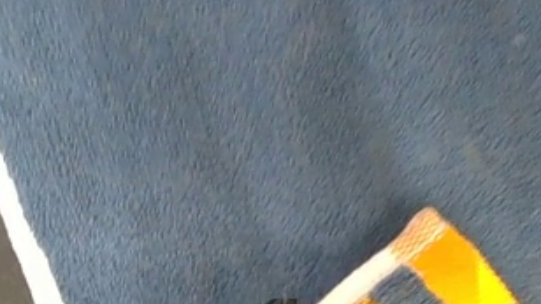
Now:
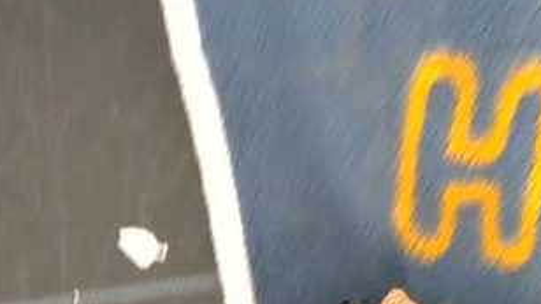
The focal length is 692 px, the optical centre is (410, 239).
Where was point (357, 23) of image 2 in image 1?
[218, 297]
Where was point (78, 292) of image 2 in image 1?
out of view
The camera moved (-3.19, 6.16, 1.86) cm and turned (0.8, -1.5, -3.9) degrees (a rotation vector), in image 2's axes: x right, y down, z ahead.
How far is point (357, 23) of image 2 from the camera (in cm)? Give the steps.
In image 1: (218, 297)
Lens distortion: small
Without the rotation = (218, 297) rotated by (-0.8, 1.5, 3.9) degrees = (233, 294)
Shift in y = 294 − 23 = 271 px
Pixels from centre = 294 − 239 = 55 px
Depth = (focal length × move down − pixels from centre × move ahead) ÷ shift = (692 × 6.16 − 55 × 1.86) ÷ 271 = (4262.72 − 102.3) ÷ 271 = 4160.42 ÷ 271 = 15.4 cm
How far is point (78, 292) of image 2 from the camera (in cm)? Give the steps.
In image 1: out of view, so can't triangulate
Depth by eye ≈ 17.7 cm
